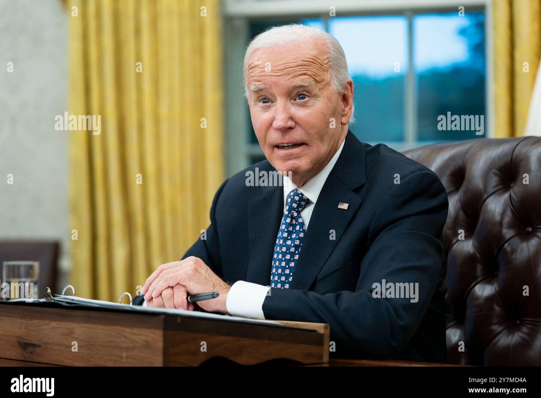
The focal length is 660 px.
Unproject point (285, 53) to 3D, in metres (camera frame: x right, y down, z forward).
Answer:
(0.04, -0.37, 1.69)

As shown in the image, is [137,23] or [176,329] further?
[137,23]

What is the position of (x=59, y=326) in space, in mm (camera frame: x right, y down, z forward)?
(-349, 212, 1096)

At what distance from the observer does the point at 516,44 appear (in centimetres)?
308

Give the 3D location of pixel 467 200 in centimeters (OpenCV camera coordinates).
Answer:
(58, 1, 195)

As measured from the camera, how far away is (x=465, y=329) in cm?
190

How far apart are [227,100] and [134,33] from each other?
621mm

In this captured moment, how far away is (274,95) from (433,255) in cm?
58

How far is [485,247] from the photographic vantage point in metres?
1.87

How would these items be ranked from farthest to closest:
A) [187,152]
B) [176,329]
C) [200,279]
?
[187,152] > [200,279] > [176,329]

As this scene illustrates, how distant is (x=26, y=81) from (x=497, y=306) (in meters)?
3.06

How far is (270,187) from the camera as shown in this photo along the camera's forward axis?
193cm

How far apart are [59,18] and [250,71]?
2.43m

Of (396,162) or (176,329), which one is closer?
(176,329)

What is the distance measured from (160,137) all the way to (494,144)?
2.06 meters

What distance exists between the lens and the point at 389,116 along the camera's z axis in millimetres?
3668

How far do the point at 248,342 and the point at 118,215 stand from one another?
8.59 feet

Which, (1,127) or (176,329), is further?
(1,127)

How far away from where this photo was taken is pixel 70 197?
12.0 ft

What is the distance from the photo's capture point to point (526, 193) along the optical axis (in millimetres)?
1784

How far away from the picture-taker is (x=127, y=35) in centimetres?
358

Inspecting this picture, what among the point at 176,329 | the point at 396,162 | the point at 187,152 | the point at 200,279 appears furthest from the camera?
the point at 187,152

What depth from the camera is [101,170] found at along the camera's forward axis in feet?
11.8
